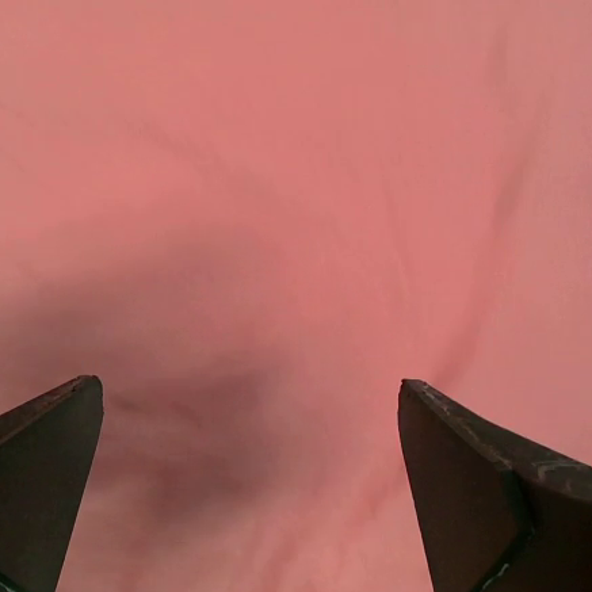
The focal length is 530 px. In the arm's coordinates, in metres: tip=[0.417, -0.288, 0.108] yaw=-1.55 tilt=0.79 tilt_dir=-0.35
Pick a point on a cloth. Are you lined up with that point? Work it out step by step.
Cloth: at (256, 213)
Spot straight below the gripper: (183, 337)
Offset right in the image: about 0.033 m
Offset up in the image: about 0.054 m
Image right, in the arm's axes = (cos(yaw), sin(yaw)) = (cos(-1.55), sin(-1.55)) = (0.021, -1.000)
Image up, in the arm's axes = (-sin(yaw), cos(yaw)) = (1.000, 0.021)
Move = offset right * image right + offset up * image up = 0.033 * (0.021, -1.000) + 0.054 * (1.000, 0.021) = (0.055, -0.032) m
Target = tip + move = (0.417, -0.288) + (0.055, -0.032) = (0.472, -0.320) m
Distance to move = sqrt(0.055^2 + (-0.032)^2) = 0.064 m
Lined up (within 0.02 m)? 0.064 >= 0.02, so no
